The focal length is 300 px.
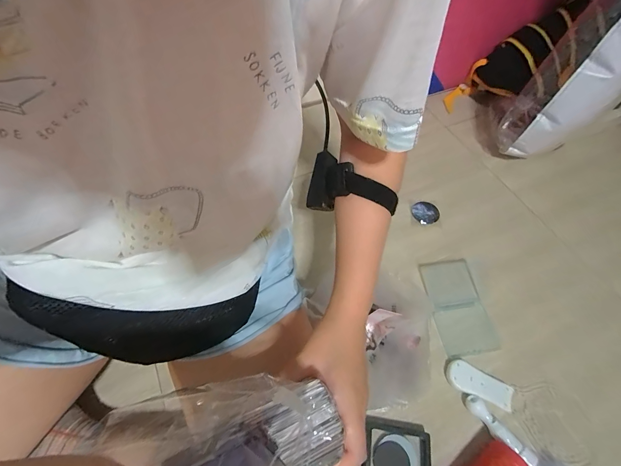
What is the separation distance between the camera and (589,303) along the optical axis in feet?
1.817

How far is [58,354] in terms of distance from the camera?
1.164 feet

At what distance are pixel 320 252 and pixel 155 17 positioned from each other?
48.8 centimetres

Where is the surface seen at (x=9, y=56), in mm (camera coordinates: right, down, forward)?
(-146, -86, 146)

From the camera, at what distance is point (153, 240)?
23.3cm

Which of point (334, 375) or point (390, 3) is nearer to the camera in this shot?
point (390, 3)

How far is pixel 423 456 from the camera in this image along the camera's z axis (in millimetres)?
424

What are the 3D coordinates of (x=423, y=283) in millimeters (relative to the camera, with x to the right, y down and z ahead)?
(209, 94, 558)

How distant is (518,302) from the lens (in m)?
0.555

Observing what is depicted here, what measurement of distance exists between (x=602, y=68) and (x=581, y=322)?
434 millimetres

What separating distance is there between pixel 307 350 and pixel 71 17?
27.1 cm

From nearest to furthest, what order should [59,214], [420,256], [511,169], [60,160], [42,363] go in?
[60,160]
[59,214]
[42,363]
[420,256]
[511,169]

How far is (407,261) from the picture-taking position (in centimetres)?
57.8

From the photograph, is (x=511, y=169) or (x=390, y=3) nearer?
(x=390, y=3)

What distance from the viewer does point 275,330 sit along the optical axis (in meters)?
0.377

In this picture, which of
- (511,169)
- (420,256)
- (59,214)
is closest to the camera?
(59,214)

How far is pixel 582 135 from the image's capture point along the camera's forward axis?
31.69 inches

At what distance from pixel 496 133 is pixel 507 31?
283 mm

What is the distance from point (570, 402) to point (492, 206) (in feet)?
1.247

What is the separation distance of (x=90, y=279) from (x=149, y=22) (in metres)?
0.210

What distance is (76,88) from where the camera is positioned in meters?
0.161

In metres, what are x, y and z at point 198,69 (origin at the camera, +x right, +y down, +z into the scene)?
(-0.057, -0.083, 0.153)
